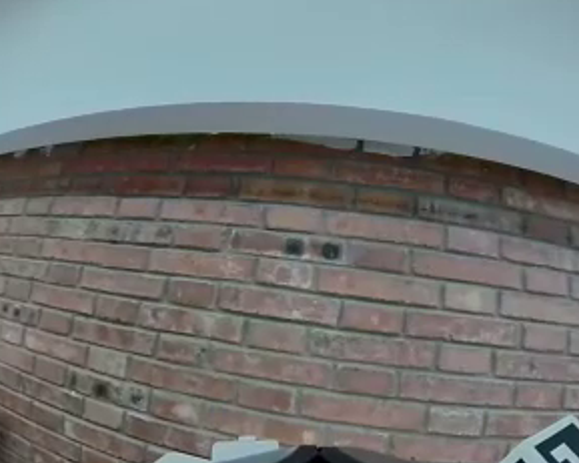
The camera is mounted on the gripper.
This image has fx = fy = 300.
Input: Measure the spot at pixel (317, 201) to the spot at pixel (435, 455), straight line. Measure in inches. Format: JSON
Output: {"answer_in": 20.9}
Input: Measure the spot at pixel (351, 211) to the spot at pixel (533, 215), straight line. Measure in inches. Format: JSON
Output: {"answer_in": 15.3}
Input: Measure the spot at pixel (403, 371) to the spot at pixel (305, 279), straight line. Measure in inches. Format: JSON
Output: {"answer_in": 9.7}
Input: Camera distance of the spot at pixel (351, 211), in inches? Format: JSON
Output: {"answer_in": 22.9}
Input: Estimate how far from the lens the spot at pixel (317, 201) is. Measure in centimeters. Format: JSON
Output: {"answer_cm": 59.8}
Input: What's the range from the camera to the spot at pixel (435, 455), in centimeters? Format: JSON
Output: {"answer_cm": 40.2}
